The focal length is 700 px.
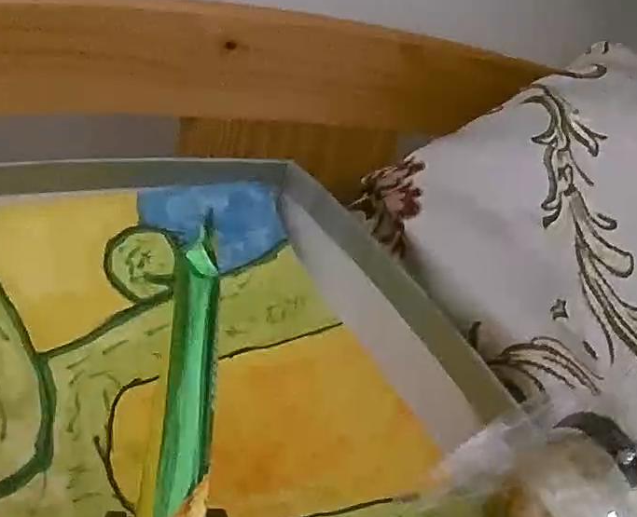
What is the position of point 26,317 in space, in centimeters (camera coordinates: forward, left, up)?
(23.8, 10.7, -2.0)

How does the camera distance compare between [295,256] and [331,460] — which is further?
[295,256]

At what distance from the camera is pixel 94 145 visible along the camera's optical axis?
11.72 inches

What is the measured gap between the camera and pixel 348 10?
1.352 feet

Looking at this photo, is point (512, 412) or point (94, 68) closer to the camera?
point (512, 412)

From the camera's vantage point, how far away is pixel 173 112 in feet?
1.02

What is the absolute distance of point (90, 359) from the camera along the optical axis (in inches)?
9.12

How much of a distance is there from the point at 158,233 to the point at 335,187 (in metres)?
0.11

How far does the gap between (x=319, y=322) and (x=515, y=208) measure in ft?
0.31

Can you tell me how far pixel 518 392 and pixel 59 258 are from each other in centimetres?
18.3

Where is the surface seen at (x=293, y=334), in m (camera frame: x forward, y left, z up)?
(0.277, 0.010, -0.031)

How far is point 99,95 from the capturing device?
0.29m

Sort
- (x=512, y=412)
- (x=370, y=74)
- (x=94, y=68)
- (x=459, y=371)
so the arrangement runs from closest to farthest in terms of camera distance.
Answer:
(x=512, y=412), (x=459, y=371), (x=94, y=68), (x=370, y=74)

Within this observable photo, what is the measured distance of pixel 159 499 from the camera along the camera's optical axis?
0.12 metres

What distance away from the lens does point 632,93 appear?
304 millimetres

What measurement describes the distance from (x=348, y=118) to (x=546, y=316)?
6.20 inches

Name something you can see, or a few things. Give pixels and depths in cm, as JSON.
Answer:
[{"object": "grey tray", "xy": [393, 310], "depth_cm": 27.3}, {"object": "green-and-yellow packet", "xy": [192, 385], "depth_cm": 13.5}]

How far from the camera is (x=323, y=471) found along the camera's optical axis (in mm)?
222
